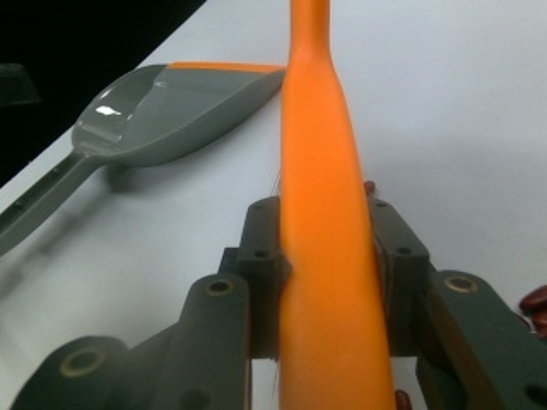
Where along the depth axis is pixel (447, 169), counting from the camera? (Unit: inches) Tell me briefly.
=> Approximately 6.9 in.
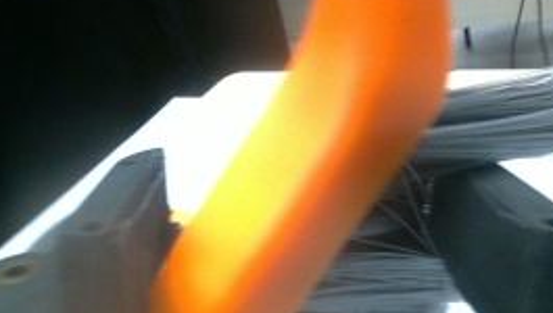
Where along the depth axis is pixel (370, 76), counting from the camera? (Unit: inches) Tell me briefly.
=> Approximately 3.0 in.
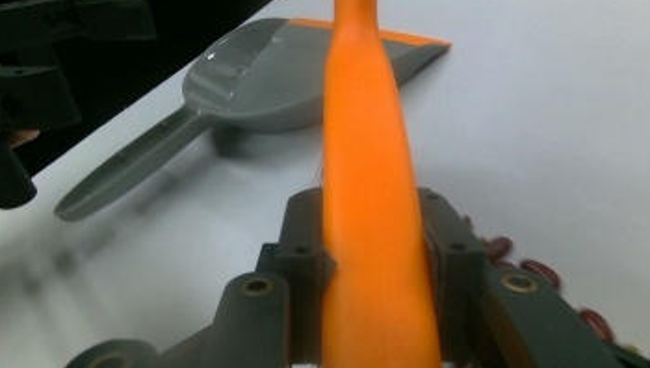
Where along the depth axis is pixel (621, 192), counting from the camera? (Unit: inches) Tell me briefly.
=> Approximately 6.3 in.
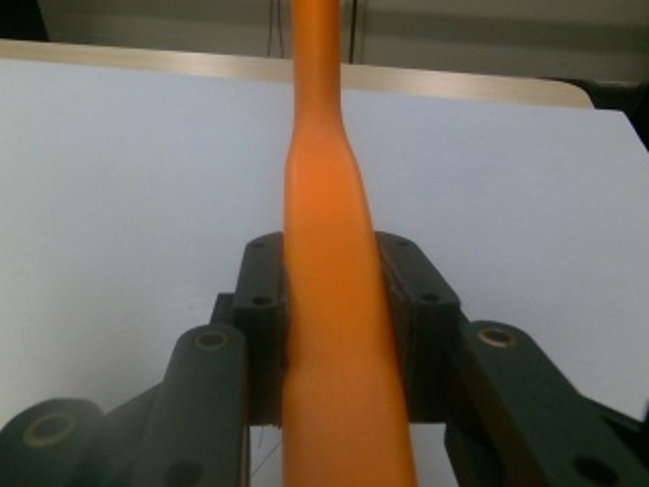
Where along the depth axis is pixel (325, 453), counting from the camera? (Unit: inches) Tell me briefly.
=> Approximately 2.7 in.
